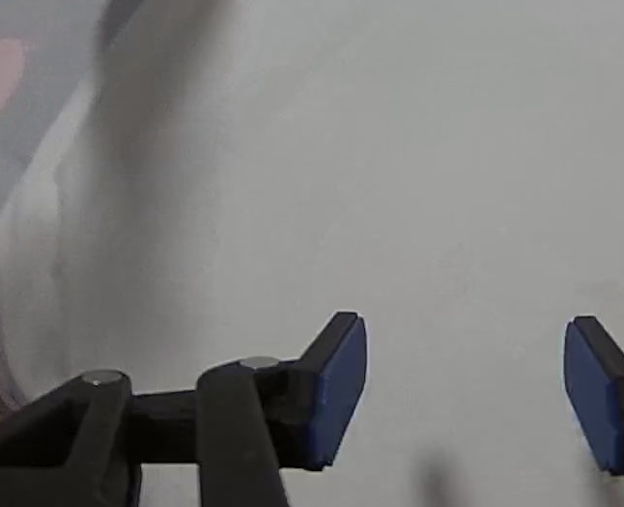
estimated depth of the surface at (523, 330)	225 millimeters
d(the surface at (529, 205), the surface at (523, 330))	46 millimeters
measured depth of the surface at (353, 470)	229 millimeters
